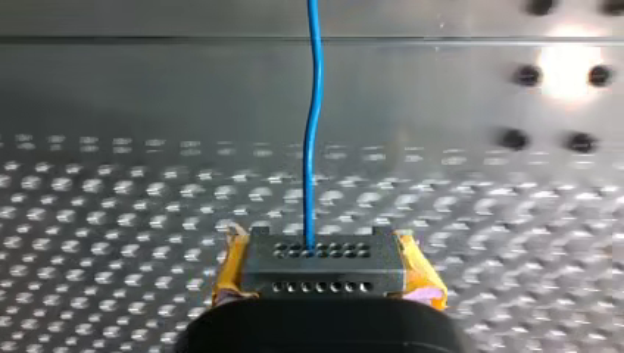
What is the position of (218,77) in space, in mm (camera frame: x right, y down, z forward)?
(-49, -57, 226)

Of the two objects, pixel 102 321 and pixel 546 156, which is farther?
pixel 102 321

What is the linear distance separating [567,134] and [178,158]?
0.646 feet

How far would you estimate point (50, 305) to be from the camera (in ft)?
0.948

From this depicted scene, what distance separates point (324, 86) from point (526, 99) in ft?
0.311

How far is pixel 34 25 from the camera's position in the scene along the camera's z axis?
0.762ft

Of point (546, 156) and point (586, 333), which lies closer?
point (546, 156)

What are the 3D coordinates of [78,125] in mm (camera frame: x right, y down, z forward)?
(-130, -35, 247)

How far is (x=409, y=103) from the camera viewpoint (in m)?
0.216

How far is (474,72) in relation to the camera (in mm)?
207

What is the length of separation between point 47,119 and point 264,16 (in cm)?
13.7

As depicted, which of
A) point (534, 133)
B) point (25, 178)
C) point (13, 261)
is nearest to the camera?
point (534, 133)

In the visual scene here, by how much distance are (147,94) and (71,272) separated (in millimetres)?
128

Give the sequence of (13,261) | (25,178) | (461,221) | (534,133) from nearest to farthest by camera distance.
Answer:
(534,133) < (461,221) < (25,178) < (13,261)

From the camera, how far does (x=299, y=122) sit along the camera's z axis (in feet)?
0.746

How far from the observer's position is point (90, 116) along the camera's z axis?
24.4cm

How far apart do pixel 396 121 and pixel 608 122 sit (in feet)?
0.316

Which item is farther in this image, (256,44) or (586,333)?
(586,333)

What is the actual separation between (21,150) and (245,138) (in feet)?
0.442

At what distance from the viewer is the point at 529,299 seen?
24.0cm

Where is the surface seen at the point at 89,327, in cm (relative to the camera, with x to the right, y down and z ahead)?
(-14.7, 9.0, 29.1)

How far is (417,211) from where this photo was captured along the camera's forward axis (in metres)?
0.233

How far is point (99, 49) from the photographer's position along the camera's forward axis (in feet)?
0.758
